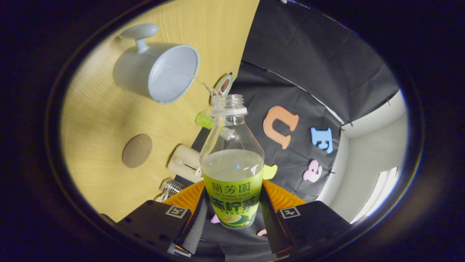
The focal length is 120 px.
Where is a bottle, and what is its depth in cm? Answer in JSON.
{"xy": [231, 153], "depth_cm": 9.9}
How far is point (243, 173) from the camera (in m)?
0.095
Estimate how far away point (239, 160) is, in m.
0.098
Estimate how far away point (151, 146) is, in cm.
26.8
